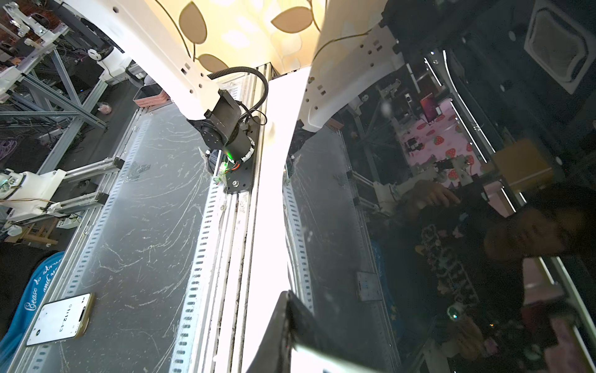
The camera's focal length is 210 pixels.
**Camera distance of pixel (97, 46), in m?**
0.959

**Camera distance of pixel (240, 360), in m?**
0.313

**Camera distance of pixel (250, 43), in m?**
0.600

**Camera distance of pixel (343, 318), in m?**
0.253

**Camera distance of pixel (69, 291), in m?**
0.491

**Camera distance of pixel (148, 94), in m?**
0.797

